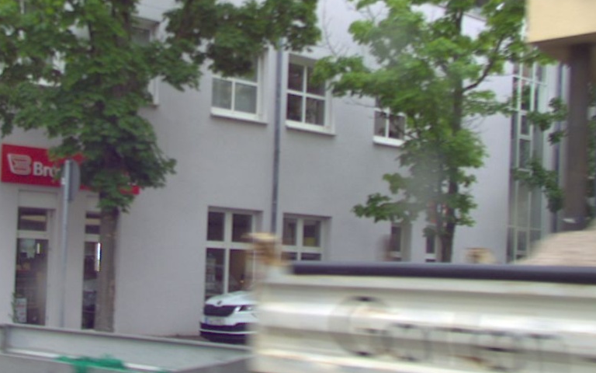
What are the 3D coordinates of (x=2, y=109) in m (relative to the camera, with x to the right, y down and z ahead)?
(-4.69, -1.24, 11.87)

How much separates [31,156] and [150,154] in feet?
8.39

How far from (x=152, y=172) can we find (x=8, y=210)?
10.0ft

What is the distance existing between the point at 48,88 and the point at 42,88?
35cm

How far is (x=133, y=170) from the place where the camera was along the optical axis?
1166cm

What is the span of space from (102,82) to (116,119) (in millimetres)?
527

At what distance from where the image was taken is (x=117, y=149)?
1136 cm

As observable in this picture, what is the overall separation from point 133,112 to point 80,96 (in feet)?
2.69

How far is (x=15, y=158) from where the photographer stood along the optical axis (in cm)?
1293

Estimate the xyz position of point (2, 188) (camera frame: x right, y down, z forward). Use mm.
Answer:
(-5092, -12, 12808)

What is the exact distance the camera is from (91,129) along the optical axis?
11.5m

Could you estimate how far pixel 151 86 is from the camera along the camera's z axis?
608 inches

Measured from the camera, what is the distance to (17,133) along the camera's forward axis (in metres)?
13.1

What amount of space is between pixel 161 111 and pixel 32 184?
3212 mm

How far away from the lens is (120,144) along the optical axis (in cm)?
1107

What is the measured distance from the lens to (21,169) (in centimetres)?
1302

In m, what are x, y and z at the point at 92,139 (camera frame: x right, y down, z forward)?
(-3.34, -0.77, 12.38)

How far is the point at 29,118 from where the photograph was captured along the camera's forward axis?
11924mm
